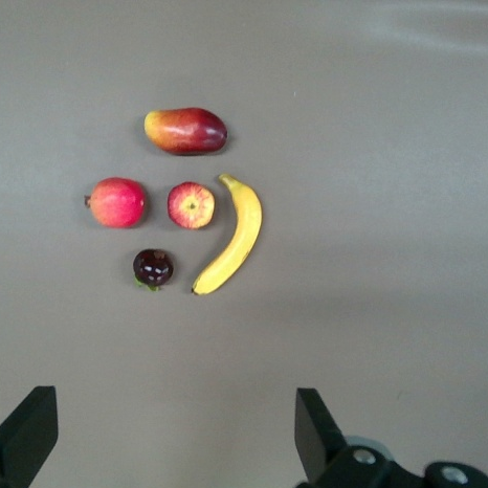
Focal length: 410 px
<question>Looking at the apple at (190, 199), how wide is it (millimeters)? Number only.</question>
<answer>66</answer>
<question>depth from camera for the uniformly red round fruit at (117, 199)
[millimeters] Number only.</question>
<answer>572</answer>
